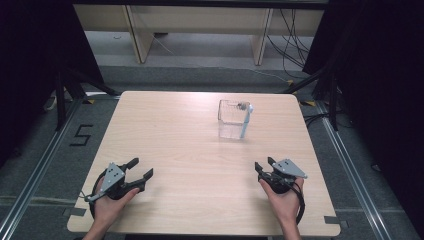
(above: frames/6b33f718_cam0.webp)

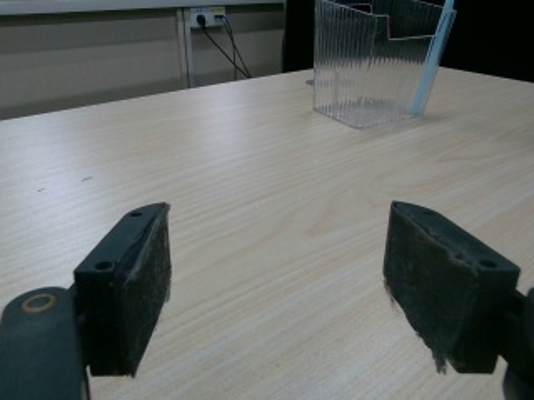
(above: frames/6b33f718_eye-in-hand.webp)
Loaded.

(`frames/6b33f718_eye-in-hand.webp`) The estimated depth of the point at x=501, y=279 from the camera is 0.068 m.
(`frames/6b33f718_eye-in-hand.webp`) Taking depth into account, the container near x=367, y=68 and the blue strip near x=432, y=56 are 0.081 m apart.
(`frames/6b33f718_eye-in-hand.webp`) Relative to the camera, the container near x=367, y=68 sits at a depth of 0.332 m.
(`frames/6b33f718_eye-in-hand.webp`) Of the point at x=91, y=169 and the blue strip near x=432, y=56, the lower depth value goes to the point at x=91, y=169.
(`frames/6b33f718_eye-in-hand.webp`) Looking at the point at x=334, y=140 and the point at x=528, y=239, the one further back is the point at x=334, y=140.
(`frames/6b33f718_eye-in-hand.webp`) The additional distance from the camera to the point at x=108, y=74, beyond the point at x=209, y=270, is 1.226 m.
